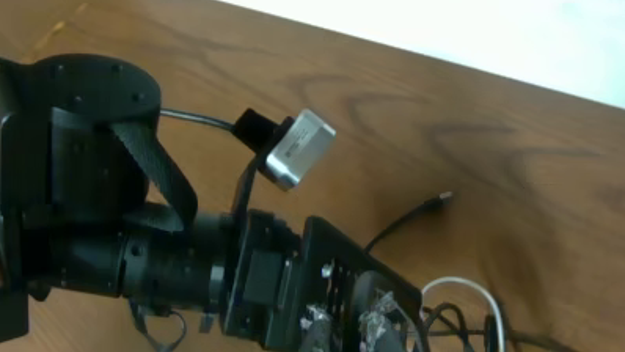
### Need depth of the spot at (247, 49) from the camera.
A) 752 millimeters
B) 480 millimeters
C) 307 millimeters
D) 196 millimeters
A

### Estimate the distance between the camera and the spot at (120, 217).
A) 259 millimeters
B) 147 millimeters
A

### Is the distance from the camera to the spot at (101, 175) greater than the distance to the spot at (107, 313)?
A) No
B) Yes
A

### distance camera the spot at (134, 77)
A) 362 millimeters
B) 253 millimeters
B

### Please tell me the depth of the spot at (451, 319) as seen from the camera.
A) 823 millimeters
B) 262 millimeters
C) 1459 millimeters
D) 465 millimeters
D

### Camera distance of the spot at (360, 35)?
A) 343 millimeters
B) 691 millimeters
B

